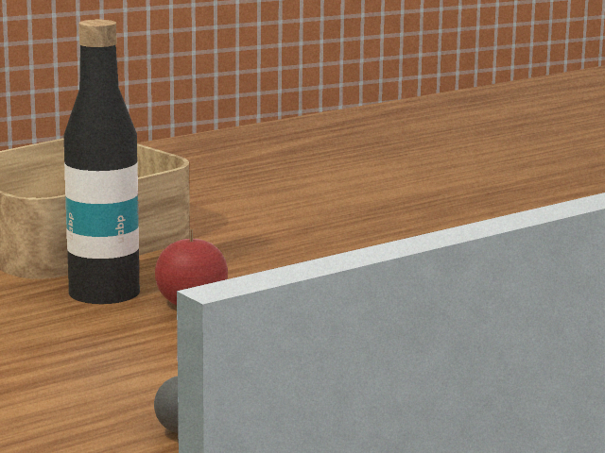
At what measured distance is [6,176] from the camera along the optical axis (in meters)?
1.568

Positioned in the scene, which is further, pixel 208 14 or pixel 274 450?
pixel 208 14

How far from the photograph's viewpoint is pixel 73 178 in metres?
1.349

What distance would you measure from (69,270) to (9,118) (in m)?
2.608

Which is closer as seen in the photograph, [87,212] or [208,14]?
[87,212]

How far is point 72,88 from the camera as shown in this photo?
397.8cm

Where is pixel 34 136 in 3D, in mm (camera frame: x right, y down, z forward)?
(-644, -217, 3967)

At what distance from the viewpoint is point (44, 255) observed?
1.426 m

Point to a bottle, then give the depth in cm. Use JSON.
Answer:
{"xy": [101, 177], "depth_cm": 134.0}

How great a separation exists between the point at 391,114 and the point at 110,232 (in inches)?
29.09

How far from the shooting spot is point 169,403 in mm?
1110

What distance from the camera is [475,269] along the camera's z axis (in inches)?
30.81

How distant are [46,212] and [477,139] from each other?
66.3 centimetres

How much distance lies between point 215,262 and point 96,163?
0.410ft

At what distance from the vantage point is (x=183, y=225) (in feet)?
5.015

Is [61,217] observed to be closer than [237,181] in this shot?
Yes

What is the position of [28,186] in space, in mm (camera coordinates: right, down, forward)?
(-264, -39, 1590)

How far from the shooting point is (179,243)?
4.450 feet
